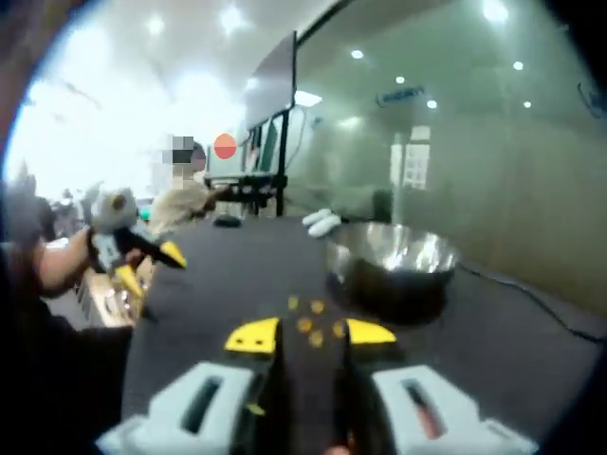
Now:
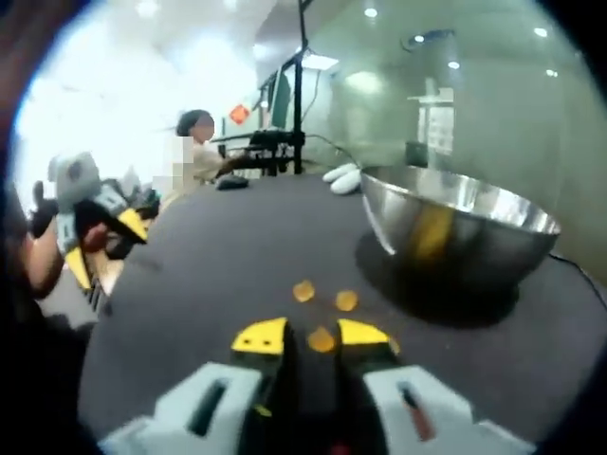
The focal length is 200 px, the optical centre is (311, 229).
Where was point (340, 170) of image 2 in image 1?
[317, 215]
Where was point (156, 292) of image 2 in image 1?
[193, 304]
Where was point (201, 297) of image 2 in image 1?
[228, 306]
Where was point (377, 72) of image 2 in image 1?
[354, 123]
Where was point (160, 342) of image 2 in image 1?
[207, 333]
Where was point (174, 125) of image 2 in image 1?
[161, 149]
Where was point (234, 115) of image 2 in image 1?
[220, 145]
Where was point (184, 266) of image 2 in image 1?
[209, 288]
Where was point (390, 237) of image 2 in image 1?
[342, 271]
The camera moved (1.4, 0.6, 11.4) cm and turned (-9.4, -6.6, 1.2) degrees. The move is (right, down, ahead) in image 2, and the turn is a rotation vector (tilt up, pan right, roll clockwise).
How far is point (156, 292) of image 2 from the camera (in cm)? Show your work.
In image 1: (193, 304)
Lens distortion: too large to triangulate
Depth by eye ≈ 13.7 cm
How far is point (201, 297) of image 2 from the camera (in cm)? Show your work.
In image 1: (228, 306)
Lens distortion: too large to triangulate
Depth by eye ≈ 14.2 cm
